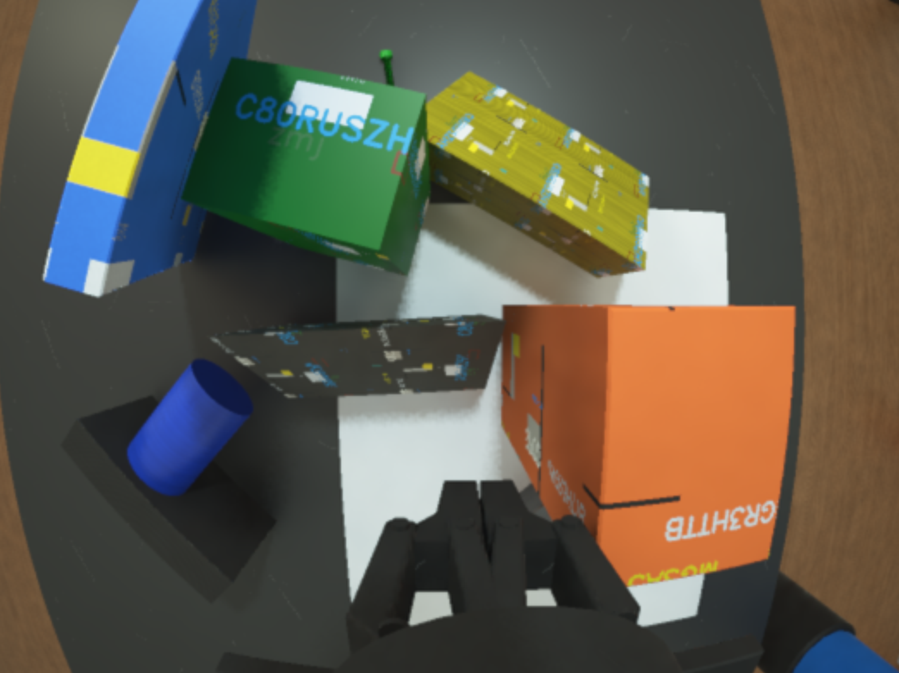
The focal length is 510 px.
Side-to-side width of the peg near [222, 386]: 4.1 cm
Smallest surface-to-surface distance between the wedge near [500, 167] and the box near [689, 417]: 1.7 cm
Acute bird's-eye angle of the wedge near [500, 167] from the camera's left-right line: 30 degrees
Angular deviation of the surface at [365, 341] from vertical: 23 degrees
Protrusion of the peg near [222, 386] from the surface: 6.7 cm
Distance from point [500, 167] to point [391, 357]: 10.2 cm
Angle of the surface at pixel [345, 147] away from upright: 90 degrees
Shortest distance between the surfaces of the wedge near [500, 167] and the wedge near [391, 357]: 5.5 cm
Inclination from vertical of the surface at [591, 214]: 45 degrees
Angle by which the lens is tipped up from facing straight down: 4 degrees
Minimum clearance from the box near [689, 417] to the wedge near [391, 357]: 1.0 cm
